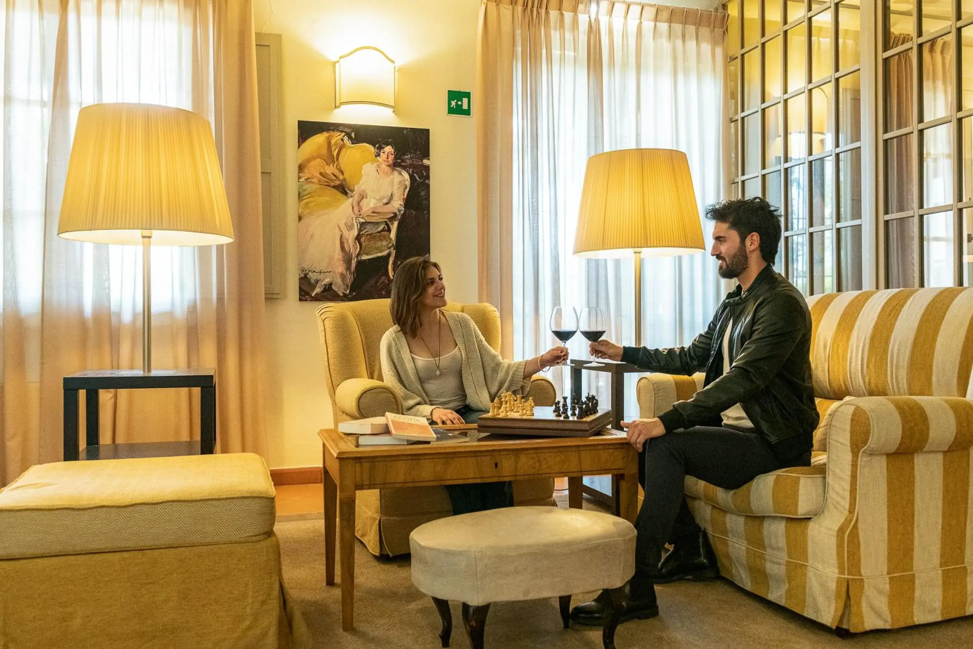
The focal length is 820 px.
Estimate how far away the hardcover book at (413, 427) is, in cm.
219.9
